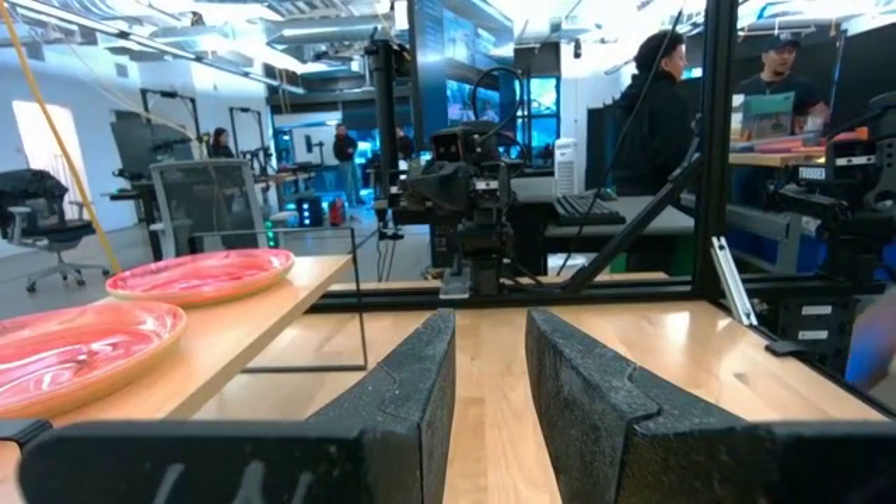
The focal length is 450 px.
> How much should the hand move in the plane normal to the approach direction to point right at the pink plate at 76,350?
0.258 m left and 0.104 m down.
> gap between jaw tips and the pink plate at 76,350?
About 0.320 m.
